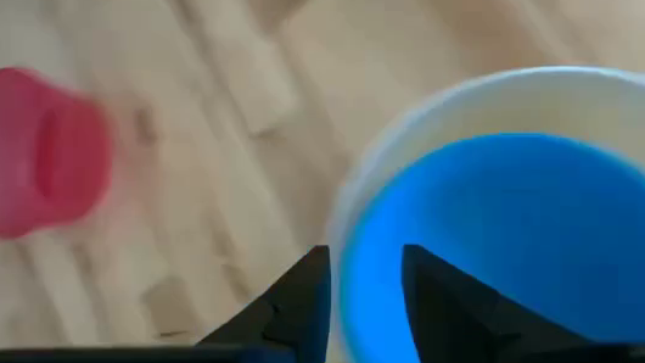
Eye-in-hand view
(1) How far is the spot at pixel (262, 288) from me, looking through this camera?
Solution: 245 millimeters
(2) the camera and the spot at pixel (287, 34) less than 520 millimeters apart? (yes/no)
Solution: yes
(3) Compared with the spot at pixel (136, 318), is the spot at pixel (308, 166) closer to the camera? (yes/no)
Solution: yes
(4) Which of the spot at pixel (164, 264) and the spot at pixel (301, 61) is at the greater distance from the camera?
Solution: the spot at pixel (164, 264)
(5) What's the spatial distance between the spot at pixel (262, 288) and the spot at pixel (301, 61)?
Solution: 140 millimeters
